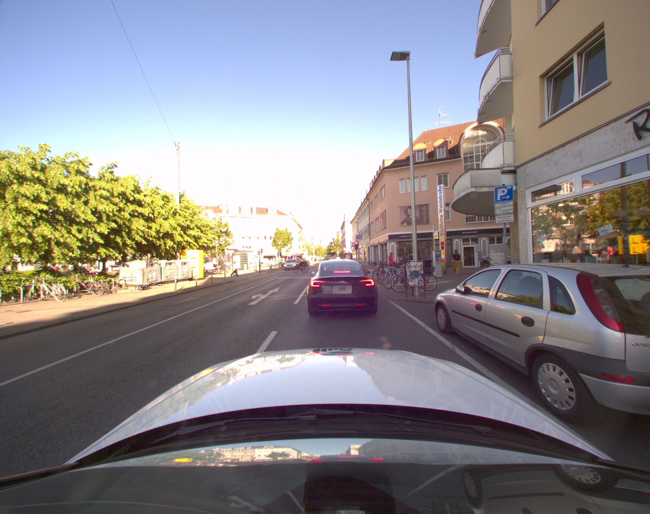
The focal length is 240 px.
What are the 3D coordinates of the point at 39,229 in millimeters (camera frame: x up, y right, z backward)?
(1112, -12600, -10553)

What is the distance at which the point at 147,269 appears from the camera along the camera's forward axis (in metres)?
14.5

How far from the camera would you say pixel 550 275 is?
2.55 m

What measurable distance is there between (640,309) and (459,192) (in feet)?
28.5

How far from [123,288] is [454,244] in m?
27.2

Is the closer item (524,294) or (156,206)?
(524,294)

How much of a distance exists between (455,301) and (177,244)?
65.8ft

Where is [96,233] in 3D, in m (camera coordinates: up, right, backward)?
(1.10, -12.00, -12.53)

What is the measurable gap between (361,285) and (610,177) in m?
7.88

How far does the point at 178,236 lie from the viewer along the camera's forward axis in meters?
17.6

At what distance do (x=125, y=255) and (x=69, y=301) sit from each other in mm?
6623

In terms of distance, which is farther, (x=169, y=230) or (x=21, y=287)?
(x=169, y=230)

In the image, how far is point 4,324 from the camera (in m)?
6.68

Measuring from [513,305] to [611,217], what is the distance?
15.2m

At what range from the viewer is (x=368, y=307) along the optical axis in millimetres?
5877

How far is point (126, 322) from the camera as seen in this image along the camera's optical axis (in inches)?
258

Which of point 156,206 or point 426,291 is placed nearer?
point 426,291

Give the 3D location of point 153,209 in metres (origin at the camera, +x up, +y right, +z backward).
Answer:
(3.00, -11.56, -15.99)

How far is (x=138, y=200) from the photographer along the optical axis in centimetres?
1514

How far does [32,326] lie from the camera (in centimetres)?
644

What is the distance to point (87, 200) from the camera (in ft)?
39.0

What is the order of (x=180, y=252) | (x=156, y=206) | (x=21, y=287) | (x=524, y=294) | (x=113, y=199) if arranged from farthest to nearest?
1. (x=180, y=252)
2. (x=156, y=206)
3. (x=113, y=199)
4. (x=21, y=287)
5. (x=524, y=294)

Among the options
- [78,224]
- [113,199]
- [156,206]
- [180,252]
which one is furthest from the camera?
[180,252]
